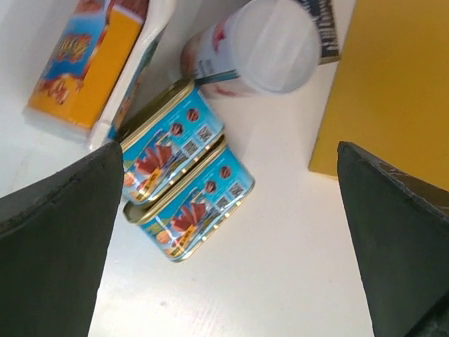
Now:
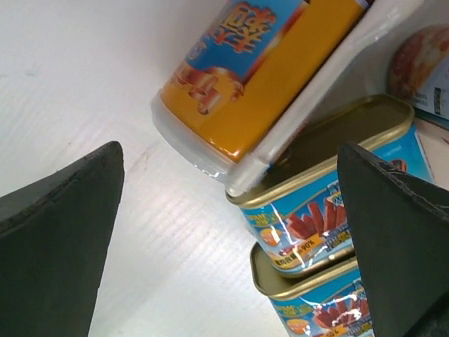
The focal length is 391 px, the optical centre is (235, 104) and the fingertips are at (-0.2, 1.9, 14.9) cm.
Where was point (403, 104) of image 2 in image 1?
[188, 78]
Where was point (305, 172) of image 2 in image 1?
[138, 129]
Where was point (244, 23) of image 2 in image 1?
[73, 45]
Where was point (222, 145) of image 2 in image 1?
[78, 120]
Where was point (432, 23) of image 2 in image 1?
[197, 31]
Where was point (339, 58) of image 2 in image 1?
[135, 53]
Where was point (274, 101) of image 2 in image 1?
[103, 86]
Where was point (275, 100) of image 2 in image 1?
[104, 85]
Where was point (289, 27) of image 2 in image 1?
[101, 41]
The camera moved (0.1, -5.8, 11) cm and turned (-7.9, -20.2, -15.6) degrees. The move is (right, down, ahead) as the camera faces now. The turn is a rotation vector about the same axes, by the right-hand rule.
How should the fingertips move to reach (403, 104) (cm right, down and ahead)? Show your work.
Match in image 1: (188, 78)
Lens distortion: small
With the camera's turn undone = (188, 78) rotated by (7.9, 20.2, 15.6) degrees = (344, 29)
Disparity in y = 29 - 104 = -75 px
Pixels from centre = 29 - 104 = -75 px
Depth = (focal length * move down - pixels from centre * move ahead) / disparity = (391 * (-5.8) - (-75) * 11) / (-75) = (-2267.8 - (-825)) / (-75) = -1442.8 / (-75) = 19.2 cm
Right of the camera = (x - centre x) * depth / focal length = (403 - 235) * 19.2 / 391 = 8.2 cm
Down from the camera = (y - centre y) * depth / focal length = (104 - 104) * 19.2 / 391 = 0.0 cm
Offset = (right, down, depth) - fingertips = (8.2, 0.0, 19.2) - (-0.2, 1.9, 14.9) = (8.4, -1.9, 4.3) cm
Is that point where the fingertips would close? no
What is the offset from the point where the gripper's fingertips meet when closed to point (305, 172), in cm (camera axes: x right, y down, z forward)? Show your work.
Match in image 1: (138, 129)
Lens distortion: small
With the camera's turn undone = (138, 129) rotated by (7.9, 20.2, 15.6) degrees = (281, 67)
Disparity in y = 67 - 172 = -105 px
Pixels from centre = 67 - 104 = -37 px
Depth = (focal length * move down - pixels from centre * move ahead) / disparity = (391 * (-5.8) - (-37) * 11) / (-105) = (-2267.8 - (-407)) / (-105) = -1860.8 / (-105) = 17.7 cm
Right of the camera = (x - centre x) * depth / focal length = (305 - 235) * 17.7 / 391 = 3.2 cm
Down from the camera = (y - centre y) * depth / focal length = (172 - 104) * 17.7 / 391 = 3.1 cm
Offset = (right, down, depth) - fingertips = (3.2, 3.1, 17.7) - (-0.2, 1.9, 14.9) = (3.4, 1.2, 2.8) cm
Is that point where the fingertips would close? no
